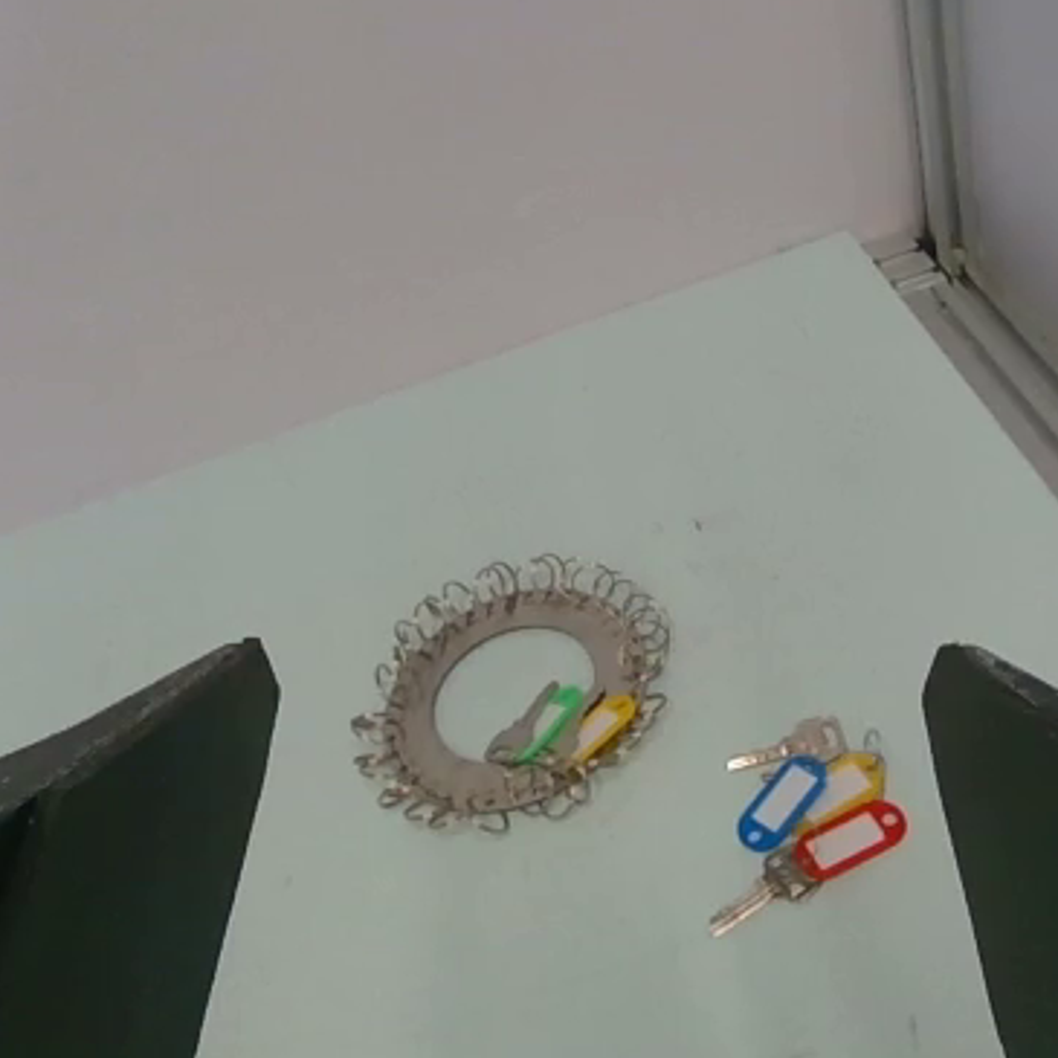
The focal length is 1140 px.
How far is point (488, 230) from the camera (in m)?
0.731
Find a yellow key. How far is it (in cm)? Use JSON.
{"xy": [610, 714], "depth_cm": 53.6}
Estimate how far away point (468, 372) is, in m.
0.773
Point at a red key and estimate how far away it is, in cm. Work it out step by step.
Position in the image: (830, 850)
Edge pixels: (797, 864), (903, 817)
Apparent size = sqrt((903 - 797)^2 + (864 - 817)^2) = 116 px
Actual size: about 4.7 cm
Depth = focal length * actual size / apparent size = 1140 * 4.7 / 116 = 46.2 cm
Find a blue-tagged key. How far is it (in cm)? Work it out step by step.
Position in the image: (789, 792)
Edge pixels: (749, 847), (814, 758)
Apparent size = sqrt((814 - 749)^2 + (847 - 758)^2) = 110 px
Actual size: about 4.7 cm
Depth = focal length * actual size / apparent size = 1140 * 4.7 / 110 = 48.7 cm
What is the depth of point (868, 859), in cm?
45.5
